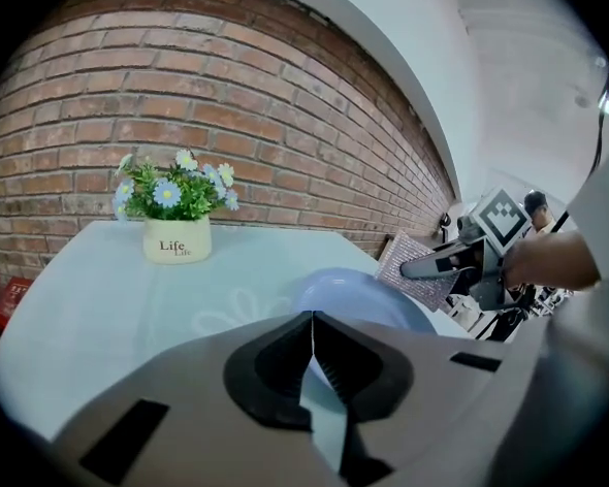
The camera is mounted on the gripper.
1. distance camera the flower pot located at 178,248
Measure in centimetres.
About 21.0cm
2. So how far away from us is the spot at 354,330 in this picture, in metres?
About 0.078m
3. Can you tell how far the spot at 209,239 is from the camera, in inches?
About 10.3in
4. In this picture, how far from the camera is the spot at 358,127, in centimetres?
About 46.2cm
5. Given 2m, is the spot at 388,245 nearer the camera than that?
Yes
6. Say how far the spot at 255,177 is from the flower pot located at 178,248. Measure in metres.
About 0.270m
